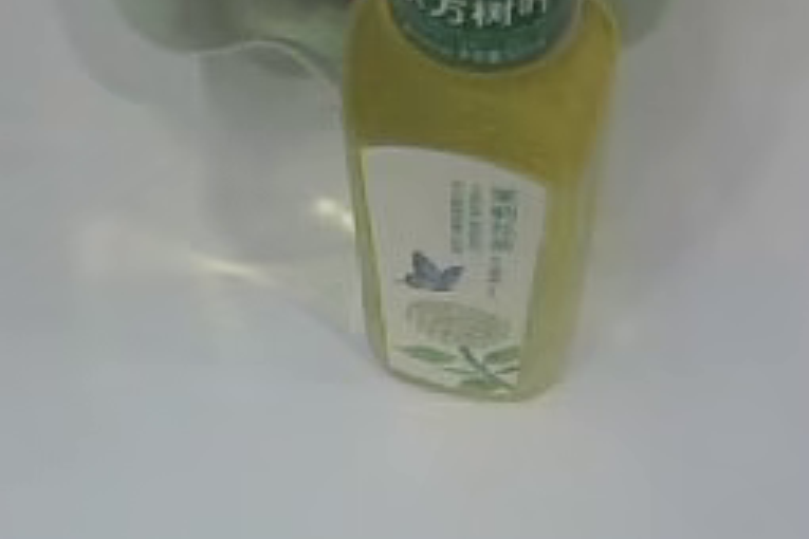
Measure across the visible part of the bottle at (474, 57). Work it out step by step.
Physical size ≈ 5.8 cm
Opposite edges: (350, 41), (611, 75)
Apparent size = √((611 − 350)² + (75 − 41)²) = 263 px
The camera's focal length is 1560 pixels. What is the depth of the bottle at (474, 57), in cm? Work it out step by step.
Distance from the camera = focal length × physical size ÷ apparent size = 1560 × 5.8 ÷ 263 = 34.4 cm
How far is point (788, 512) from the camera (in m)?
0.456
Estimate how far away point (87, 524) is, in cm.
43.8
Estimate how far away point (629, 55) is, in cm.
51.8
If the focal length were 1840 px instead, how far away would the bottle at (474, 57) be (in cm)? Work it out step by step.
Distance from the camera = focal length × physical size ÷ apparent size = 1840 × 5.8 ÷ 263 = 40.6 cm
